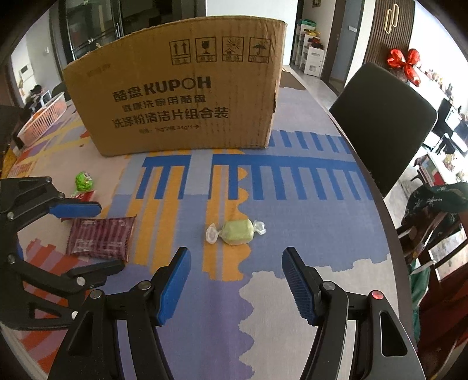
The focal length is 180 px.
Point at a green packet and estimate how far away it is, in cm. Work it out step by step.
Pixel: (236, 232)
Edges: (205, 235), (265, 229)
Apparent size = sqrt((265 - 205)^2 + (235 - 229)^2) = 60 px
True size: about 5.0 cm
Depth = focal length * true size / apparent size = 180 * 5.0 / 60 = 15.0 cm
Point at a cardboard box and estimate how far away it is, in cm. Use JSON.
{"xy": [190, 83], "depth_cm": 13.1}
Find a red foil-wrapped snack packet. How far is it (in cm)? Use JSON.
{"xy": [93, 238], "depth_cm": 13.4}
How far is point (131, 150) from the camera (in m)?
0.198
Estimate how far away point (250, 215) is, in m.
0.162
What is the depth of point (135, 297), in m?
0.059
